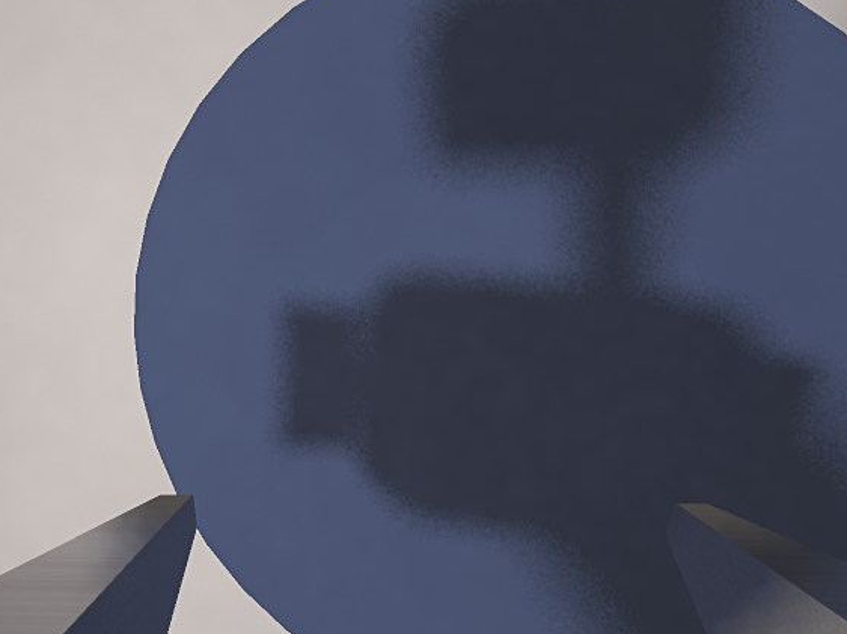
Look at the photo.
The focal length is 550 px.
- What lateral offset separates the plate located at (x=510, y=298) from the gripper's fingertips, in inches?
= right 1
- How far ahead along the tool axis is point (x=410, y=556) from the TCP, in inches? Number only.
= 2
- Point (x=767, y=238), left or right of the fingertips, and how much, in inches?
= right 3
